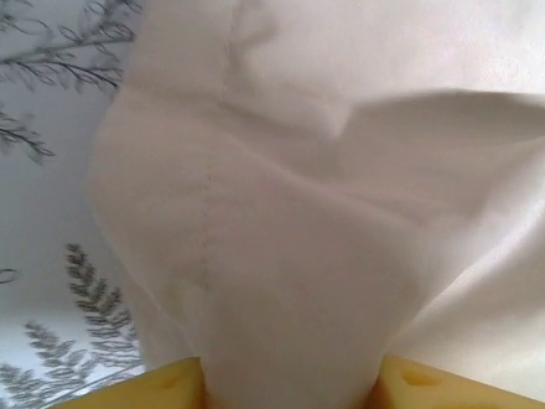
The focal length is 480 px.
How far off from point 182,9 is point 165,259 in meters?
0.057

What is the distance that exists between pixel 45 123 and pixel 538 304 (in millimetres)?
134

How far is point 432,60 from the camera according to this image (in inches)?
4.76

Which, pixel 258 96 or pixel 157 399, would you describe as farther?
pixel 258 96

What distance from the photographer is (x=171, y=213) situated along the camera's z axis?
0.352ft

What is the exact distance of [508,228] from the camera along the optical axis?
0.406 ft

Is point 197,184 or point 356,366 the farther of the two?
point 197,184

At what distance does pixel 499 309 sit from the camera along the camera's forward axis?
0.128 metres

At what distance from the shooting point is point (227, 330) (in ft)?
0.304

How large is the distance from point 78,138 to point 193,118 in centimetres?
2.7

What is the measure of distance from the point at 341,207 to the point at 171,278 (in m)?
0.041

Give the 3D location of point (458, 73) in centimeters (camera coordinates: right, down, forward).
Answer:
(4.8, -3.4, 12.3)

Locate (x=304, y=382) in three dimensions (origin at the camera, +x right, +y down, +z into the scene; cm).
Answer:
(0.6, 3.2, 8.7)

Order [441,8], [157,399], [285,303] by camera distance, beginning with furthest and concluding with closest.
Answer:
[441,8] > [285,303] > [157,399]

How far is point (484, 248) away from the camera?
0.122 meters

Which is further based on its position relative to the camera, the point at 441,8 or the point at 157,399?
the point at 441,8

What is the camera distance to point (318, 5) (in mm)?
114

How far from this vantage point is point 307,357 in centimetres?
8.9

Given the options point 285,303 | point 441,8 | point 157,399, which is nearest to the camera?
point 157,399

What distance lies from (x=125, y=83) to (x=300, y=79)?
4.0cm

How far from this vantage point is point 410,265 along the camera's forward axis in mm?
112

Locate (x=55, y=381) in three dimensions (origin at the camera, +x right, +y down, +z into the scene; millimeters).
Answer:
(-53, 43, 117)

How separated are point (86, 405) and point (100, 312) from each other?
0.047 meters
